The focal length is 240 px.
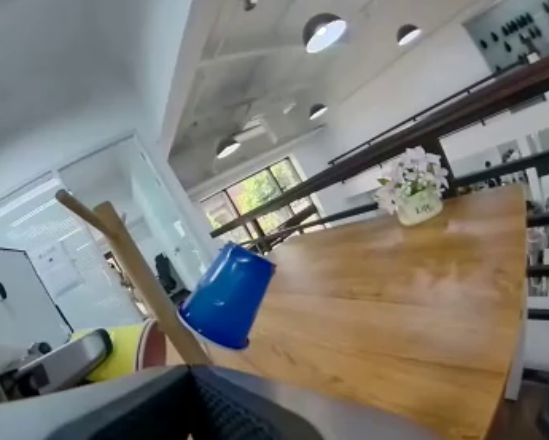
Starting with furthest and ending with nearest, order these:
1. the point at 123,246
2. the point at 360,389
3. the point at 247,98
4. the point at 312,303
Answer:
the point at 247,98
the point at 312,303
the point at 360,389
the point at 123,246

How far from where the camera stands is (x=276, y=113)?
210.42 inches

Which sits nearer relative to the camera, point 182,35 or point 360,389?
point 360,389

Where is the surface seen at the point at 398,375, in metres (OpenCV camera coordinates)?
(0.171, 0.187, 0.274)

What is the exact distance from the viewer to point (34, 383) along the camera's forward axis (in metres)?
0.10

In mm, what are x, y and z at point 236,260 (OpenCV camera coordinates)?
(-30, 33, 192)

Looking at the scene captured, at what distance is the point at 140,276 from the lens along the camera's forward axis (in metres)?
0.17

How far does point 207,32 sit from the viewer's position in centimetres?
137.9

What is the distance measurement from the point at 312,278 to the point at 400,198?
1.045ft

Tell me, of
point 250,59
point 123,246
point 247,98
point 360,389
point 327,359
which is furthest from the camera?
point 247,98

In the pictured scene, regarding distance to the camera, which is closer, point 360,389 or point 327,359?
point 360,389

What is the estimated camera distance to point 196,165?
5351 millimetres

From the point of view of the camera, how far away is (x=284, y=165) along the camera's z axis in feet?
25.00

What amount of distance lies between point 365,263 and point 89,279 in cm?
222.4

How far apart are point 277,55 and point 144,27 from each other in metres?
3.79

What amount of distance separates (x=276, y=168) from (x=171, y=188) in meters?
5.42

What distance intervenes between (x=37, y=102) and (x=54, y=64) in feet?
1.61

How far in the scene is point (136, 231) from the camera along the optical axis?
4.36m

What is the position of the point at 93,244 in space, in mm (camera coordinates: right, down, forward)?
(-1680, 202, 1813)

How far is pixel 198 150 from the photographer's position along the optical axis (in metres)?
5.41

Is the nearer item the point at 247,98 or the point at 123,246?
the point at 123,246

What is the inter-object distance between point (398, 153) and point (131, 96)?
271.4 centimetres

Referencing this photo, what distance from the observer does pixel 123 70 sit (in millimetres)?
2173
